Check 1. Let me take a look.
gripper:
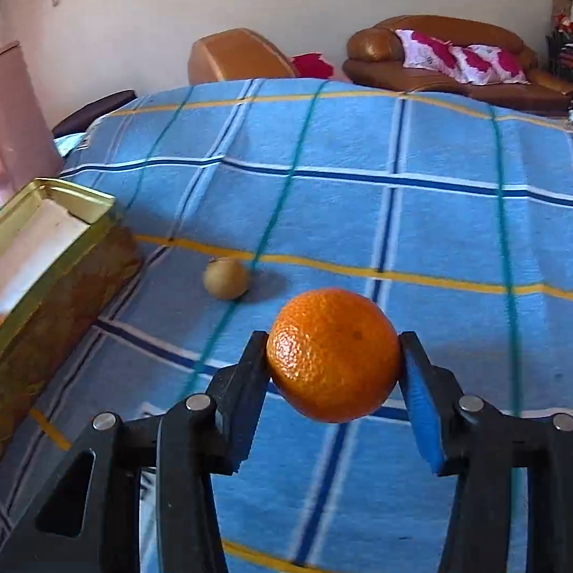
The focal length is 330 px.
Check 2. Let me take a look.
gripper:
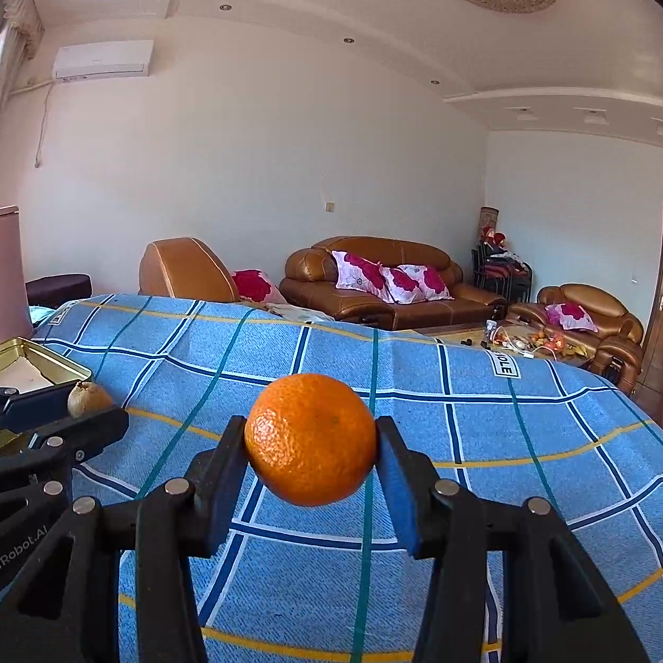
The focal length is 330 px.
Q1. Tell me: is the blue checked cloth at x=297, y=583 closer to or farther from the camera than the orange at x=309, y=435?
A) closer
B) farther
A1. B

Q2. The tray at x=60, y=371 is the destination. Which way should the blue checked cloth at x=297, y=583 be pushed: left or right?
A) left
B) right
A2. A

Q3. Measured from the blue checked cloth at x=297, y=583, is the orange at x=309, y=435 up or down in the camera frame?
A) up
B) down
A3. A

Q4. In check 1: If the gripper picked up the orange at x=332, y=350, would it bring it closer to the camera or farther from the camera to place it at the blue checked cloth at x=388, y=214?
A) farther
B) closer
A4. A

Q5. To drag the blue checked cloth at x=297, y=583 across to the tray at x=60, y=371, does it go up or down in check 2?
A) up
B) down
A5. A

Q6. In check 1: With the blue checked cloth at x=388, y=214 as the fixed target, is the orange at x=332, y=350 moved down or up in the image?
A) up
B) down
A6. A

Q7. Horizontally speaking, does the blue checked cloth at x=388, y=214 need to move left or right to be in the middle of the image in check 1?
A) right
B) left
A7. B

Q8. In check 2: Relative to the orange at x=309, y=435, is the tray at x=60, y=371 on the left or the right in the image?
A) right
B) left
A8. B

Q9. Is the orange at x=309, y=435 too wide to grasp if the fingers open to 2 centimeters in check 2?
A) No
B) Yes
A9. B

